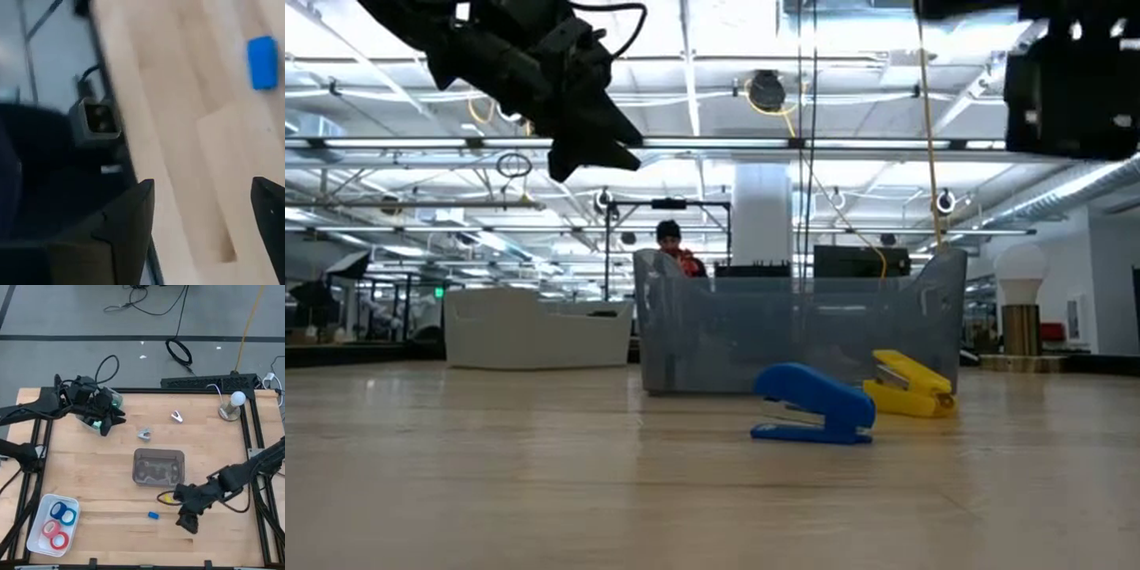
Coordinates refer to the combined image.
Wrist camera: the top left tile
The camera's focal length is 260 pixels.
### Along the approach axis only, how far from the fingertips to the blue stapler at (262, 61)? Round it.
~10 cm.

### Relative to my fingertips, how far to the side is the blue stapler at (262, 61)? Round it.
Right 5 cm.

